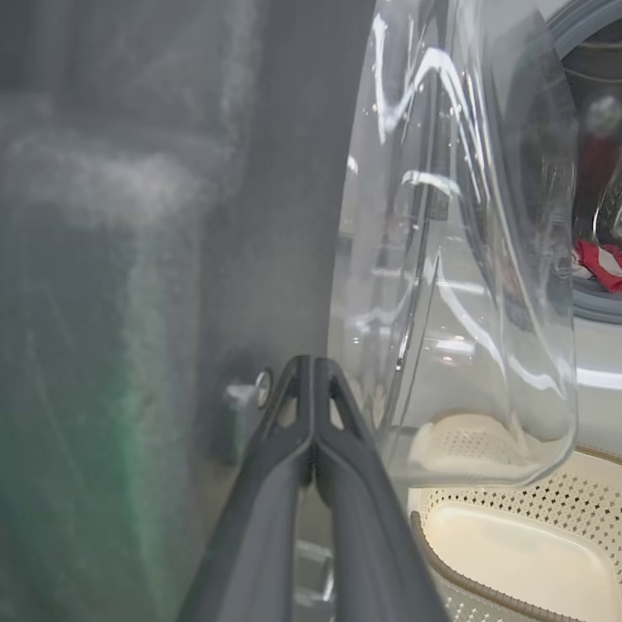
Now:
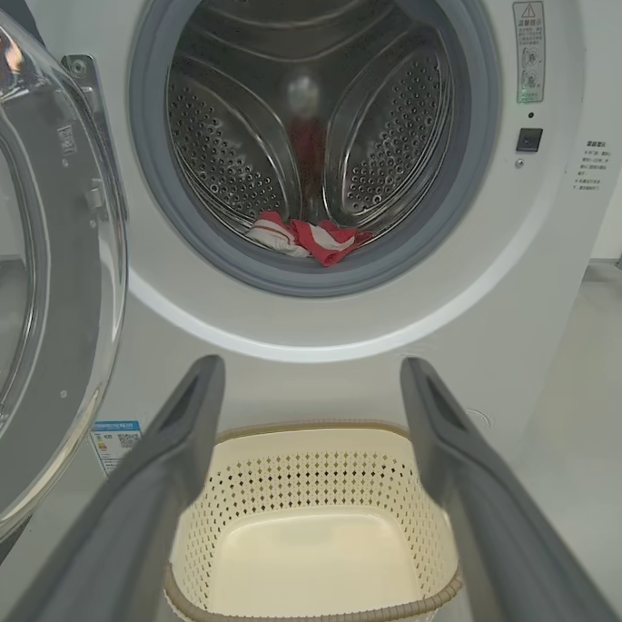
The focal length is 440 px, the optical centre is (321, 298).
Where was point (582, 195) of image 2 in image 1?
out of view
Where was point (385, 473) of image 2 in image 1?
[613, 510]
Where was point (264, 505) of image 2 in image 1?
[476, 498]
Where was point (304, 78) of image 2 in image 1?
[609, 98]
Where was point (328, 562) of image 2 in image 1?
[532, 571]
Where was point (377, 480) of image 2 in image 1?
[601, 516]
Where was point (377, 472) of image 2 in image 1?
[604, 506]
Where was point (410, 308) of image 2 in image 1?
out of view
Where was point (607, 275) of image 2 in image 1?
out of view
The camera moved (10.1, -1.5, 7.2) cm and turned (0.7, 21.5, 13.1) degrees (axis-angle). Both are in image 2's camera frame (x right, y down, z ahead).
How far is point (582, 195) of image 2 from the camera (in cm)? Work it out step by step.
Same point in image 1: out of view, so can't triangulate
Depth ≈ 39.6 cm
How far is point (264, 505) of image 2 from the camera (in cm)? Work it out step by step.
Same point in image 1: (476, 498)
Lens distortion: small
Without the rotation = (476, 498) rotated by (-0.7, -21.5, -13.1) degrees = (345, 470)
Shift in x = 345 − 264 = 81 px
Pixels from centre = 345 − 321 = 24 px
Depth = (focal length × move right − pixels from centre × move ahead) ÷ shift = (440 × 10.1 − 24 × 7.2) ÷ 81 = (4444 − 172.8) ÷ 81 = 4271.2 ÷ 81 = 52.7 cm
